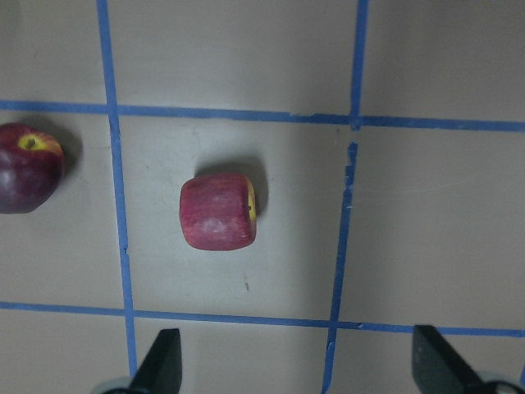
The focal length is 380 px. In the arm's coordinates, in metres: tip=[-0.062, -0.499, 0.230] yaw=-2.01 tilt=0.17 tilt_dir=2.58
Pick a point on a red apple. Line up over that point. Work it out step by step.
Red apple: at (31, 155)
Going straight down, the gripper lands at: (282, 187)
Error right in the image ≈ -0.228 m
Error up in the image ≈ 0.045 m
Image right, in the arm's axes = (cos(yaw), sin(yaw)) = (cos(-2.01), sin(-2.01)) = (-0.425, -0.905)
Image up, in the arm's axes = (-sin(yaw), cos(yaw)) = (0.905, -0.425)
Move = error right · image right + error up · image up = -0.228 · (-0.425, -0.905) + 0.045 · (0.905, -0.425) = (0.138, 0.187) m
New position = tip + move = (-0.062, -0.499) + (0.138, 0.187) = (0.076, -0.312) m
Distance to move = √(0.138² + 0.187²) = 0.232 m
Lined up to begin with (within 0.02 m)? 0.232 ≥ 0.02, so no
